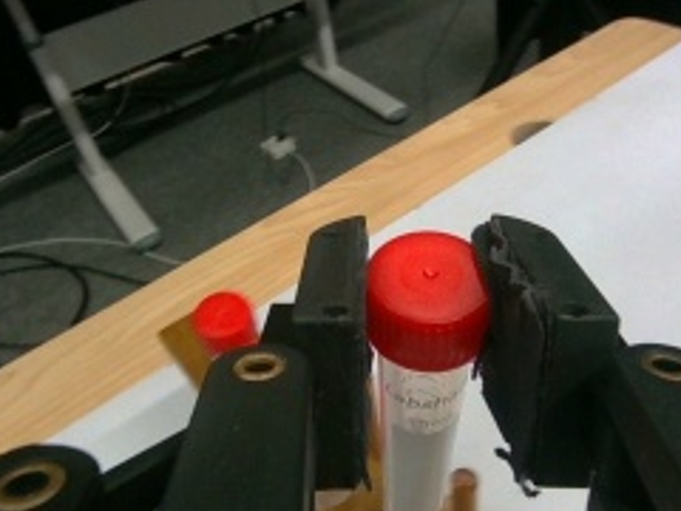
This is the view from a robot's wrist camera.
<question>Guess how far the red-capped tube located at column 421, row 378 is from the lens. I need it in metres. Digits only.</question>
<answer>0.09</answer>
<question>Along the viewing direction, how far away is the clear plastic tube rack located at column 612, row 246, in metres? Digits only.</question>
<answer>No clear plastic tube rack in this image</answer>
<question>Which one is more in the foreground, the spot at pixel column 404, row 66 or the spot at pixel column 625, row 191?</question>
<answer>spot at pixel column 625, row 191</answer>
